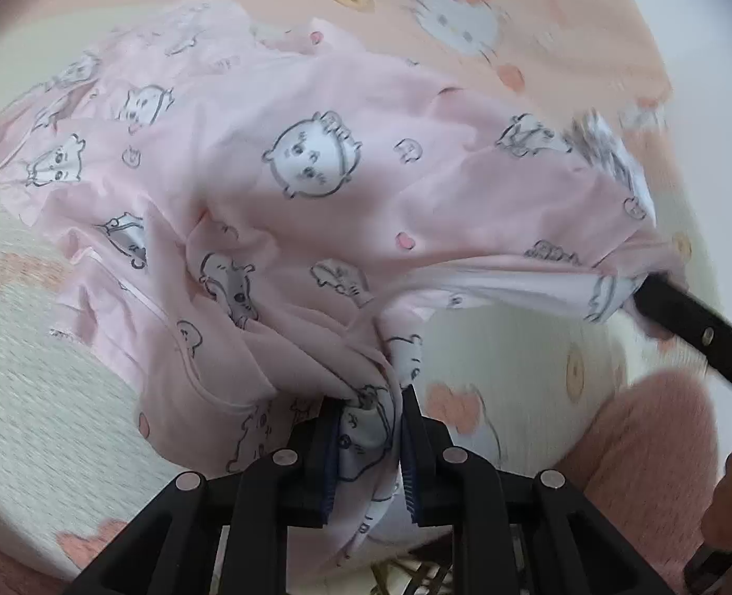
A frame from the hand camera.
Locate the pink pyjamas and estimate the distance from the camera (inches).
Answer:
x=290, y=200, 5.5 inches
